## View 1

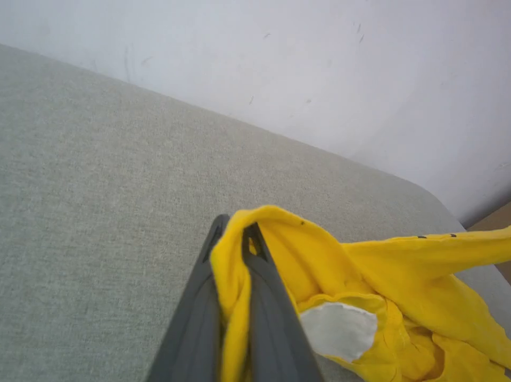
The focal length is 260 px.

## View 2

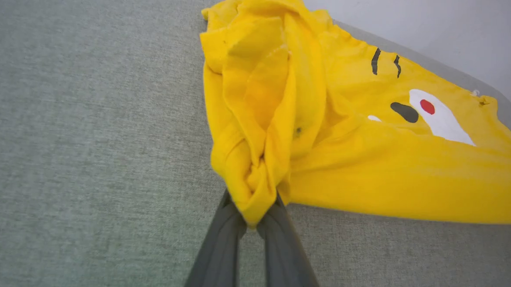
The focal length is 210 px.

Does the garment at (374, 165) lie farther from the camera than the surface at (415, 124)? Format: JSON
{"value": false}
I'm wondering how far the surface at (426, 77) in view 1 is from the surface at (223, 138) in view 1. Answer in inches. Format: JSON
{"value_in": 20.5}
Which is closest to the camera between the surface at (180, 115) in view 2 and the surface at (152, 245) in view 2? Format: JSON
{"value": "surface at (152, 245) in view 2"}
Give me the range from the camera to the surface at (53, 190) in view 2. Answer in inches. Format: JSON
{"value_in": 4.4}
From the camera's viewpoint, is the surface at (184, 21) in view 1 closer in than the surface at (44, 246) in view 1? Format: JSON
{"value": false}
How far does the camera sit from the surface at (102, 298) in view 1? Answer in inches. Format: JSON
{"value_in": 6.9}
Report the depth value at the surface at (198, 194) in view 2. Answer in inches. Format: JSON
{"value_in": 5.2}
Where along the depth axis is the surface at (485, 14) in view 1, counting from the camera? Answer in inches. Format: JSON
{"value_in": 19.9}
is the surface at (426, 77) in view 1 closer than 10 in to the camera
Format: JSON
{"value": false}
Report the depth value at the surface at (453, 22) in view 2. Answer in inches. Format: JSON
{"value_in": 18.3}
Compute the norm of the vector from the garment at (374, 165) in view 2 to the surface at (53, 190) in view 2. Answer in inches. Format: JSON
{"value_in": 7.4}
